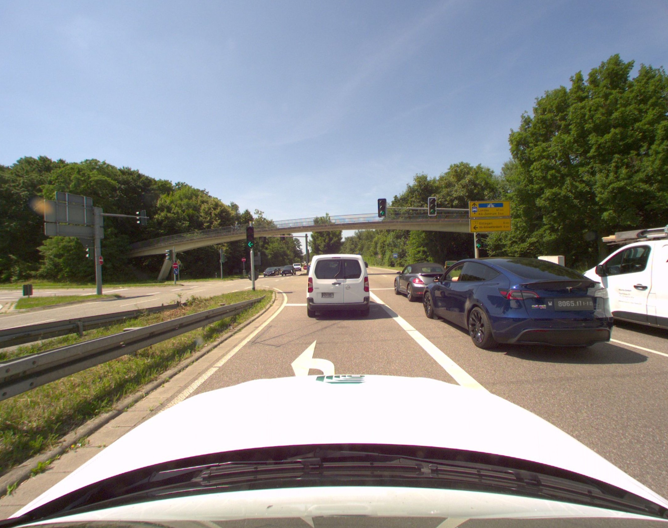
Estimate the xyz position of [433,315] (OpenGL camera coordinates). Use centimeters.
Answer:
(262, -134, -790)

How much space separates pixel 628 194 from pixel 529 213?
731 cm

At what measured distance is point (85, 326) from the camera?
675cm

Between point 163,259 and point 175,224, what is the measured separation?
6.40 meters

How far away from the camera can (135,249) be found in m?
52.8

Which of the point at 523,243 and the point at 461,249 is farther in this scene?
the point at 461,249

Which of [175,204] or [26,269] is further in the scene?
[175,204]

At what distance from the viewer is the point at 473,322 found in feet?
17.9

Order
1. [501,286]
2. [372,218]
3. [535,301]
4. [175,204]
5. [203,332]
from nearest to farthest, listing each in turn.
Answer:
[535,301], [501,286], [203,332], [372,218], [175,204]

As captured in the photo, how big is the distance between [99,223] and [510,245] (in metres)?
33.6

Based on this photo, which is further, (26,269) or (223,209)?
(223,209)

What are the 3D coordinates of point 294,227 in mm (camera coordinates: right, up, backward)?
(-5033, 4588, -38712)

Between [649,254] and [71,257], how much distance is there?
5679 centimetres

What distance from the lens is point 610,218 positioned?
58.2ft

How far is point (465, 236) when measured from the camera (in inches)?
1721

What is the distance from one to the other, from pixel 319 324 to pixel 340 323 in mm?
558

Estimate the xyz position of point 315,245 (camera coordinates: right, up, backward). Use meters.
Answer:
(-2.97, 2.89, -48.80)

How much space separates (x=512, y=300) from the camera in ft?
15.2

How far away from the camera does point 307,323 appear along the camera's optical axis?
7.78 meters

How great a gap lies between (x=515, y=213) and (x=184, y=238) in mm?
47896

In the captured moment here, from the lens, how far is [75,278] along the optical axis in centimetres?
4344

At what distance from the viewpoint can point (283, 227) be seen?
3933 centimetres

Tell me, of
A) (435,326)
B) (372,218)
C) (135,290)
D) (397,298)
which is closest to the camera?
(435,326)
